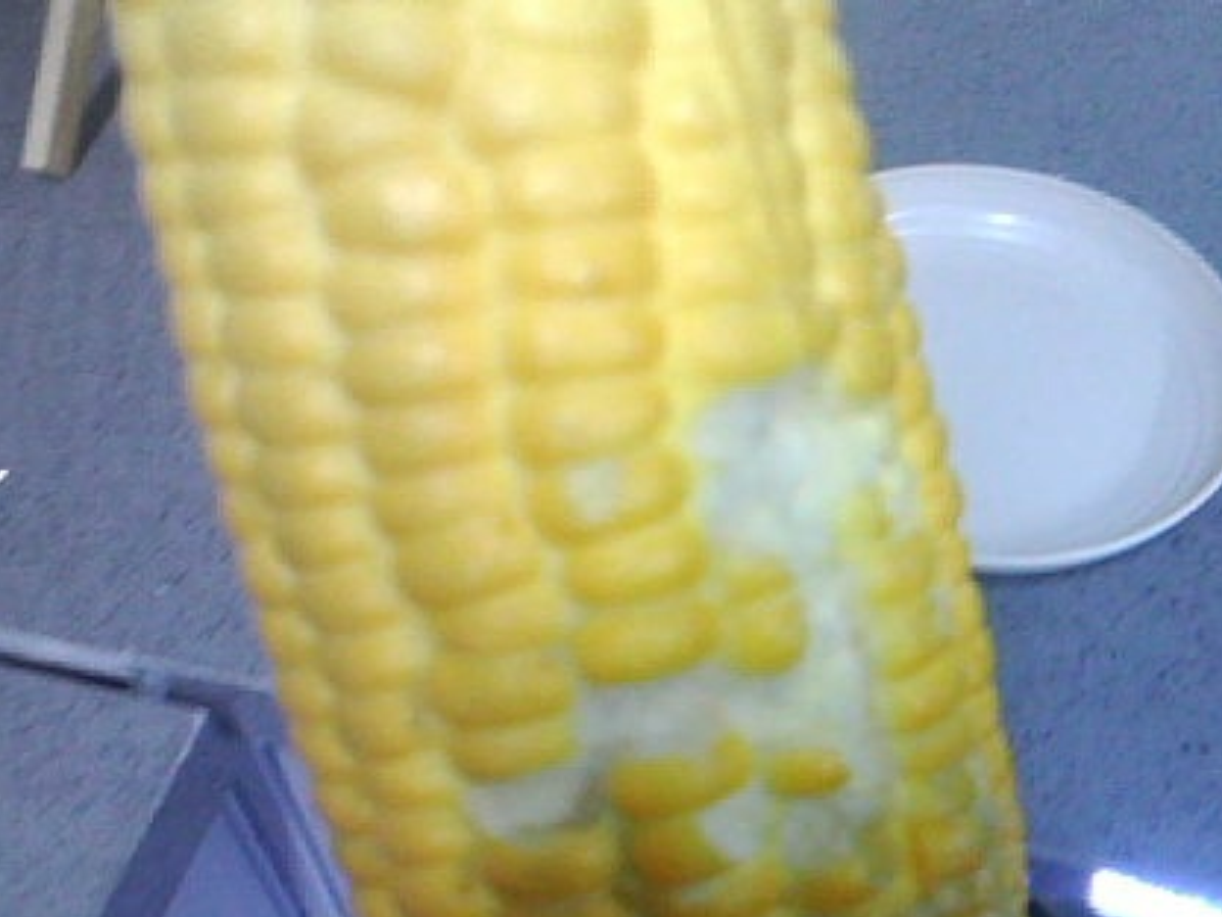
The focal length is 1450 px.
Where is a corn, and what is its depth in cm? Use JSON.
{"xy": [550, 339], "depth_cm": 7.5}
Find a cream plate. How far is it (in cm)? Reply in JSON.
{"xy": [1091, 354], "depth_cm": 55.3}
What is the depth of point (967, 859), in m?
0.092
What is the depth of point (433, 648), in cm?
7.9
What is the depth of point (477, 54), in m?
0.072
